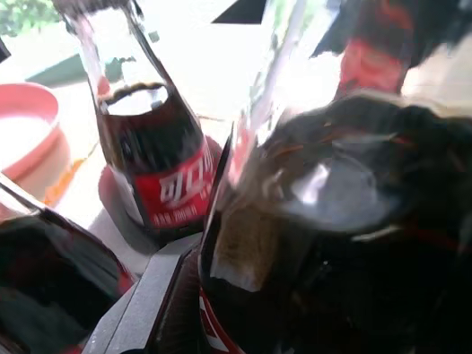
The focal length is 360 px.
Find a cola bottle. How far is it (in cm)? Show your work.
Position in the image: (153, 142)
Opposite edges: (98, 127), (180, 95)
Span in pixels = √((180 - 98)² + (127 - 95)²) = 88 px
True span ≈ 3.5 cm
Distance = focal length · true span / span in pixels = 360 · 3.5 / 88 = 14.3 cm
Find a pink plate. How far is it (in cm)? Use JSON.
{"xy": [21, 109], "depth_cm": 37.1}
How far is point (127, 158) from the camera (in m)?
0.138
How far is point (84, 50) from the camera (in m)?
0.117
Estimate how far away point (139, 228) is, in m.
0.156
